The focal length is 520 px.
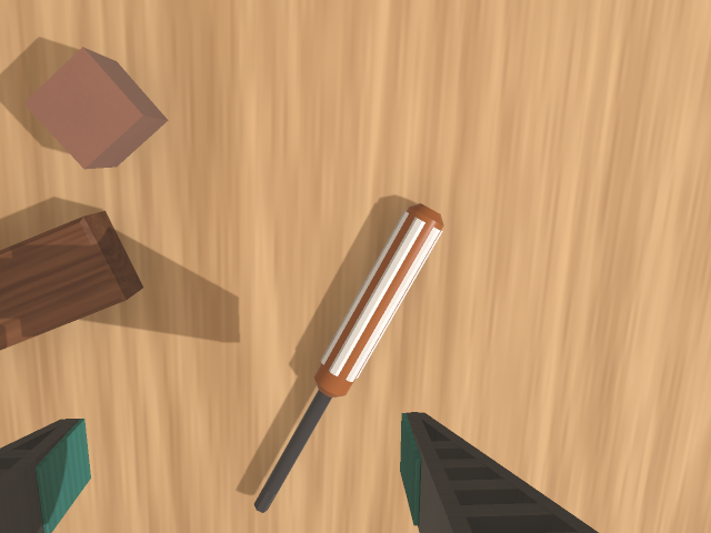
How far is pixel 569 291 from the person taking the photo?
0.669 feet

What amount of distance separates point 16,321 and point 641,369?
236 millimetres

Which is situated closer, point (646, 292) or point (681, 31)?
point (681, 31)

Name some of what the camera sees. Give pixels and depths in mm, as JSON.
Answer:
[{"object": "block", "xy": [21, 291], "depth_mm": 173}, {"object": "screwdriver", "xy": [361, 329], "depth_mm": 187}]

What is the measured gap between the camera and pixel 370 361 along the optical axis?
0.206 meters

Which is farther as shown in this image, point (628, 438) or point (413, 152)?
point (628, 438)

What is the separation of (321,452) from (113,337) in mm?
95

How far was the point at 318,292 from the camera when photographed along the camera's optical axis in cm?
19.9

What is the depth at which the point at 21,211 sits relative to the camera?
0.187 metres

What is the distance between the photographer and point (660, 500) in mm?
226

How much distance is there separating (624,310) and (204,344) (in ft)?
0.542

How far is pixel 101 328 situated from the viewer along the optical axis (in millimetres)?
198

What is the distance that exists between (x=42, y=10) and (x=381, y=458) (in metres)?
0.207

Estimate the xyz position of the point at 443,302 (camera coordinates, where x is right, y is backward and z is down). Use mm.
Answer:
(34, -202, 14)

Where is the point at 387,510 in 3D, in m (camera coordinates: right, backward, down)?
(0.013, -0.221, 0.103)

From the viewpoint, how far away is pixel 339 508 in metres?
0.220

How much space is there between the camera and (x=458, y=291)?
0.662 ft
